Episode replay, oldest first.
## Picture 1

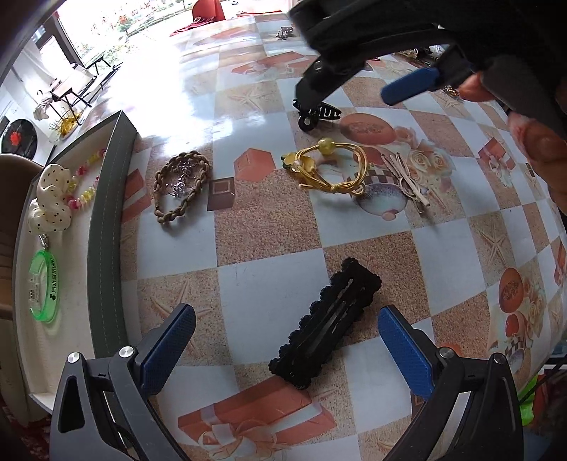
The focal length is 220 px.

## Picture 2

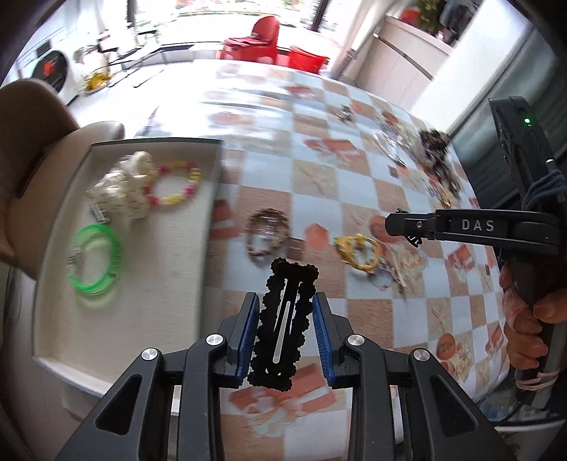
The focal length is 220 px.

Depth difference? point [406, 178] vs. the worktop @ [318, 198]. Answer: 71 mm
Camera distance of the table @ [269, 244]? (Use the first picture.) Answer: 136 mm
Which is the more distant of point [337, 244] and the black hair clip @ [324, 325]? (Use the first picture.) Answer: point [337, 244]
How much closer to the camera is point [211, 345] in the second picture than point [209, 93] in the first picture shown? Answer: 116 mm
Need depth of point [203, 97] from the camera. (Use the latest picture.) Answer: 324 mm
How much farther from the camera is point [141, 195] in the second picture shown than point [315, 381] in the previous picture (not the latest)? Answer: 78 mm
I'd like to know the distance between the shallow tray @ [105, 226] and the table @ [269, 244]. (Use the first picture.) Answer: 127 mm
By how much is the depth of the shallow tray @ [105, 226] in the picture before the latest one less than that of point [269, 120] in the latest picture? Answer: 203 mm
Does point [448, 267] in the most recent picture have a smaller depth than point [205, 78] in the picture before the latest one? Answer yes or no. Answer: no
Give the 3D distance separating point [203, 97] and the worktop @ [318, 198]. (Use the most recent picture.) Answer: 294 mm
